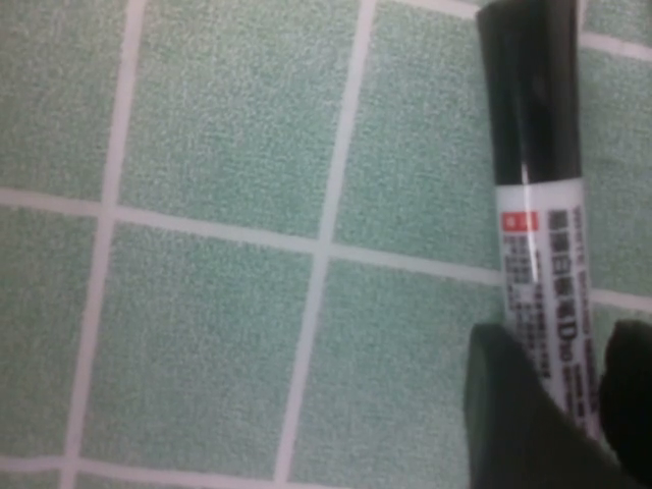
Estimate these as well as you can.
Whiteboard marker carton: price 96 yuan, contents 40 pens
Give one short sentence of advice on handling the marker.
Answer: Grip it gently around the barrel and keep the cap on so the tip doesn't dry out.
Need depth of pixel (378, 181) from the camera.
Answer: 11.4 cm
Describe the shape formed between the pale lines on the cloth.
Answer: Roughly square
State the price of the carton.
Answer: 96 yuan
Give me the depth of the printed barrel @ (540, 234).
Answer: 10.5 cm
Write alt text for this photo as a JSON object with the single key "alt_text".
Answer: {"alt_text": "A black-capped marker with a white printed barrel lying on a green cloth with a pale grid, with dark gripper fingers at the lower right."}
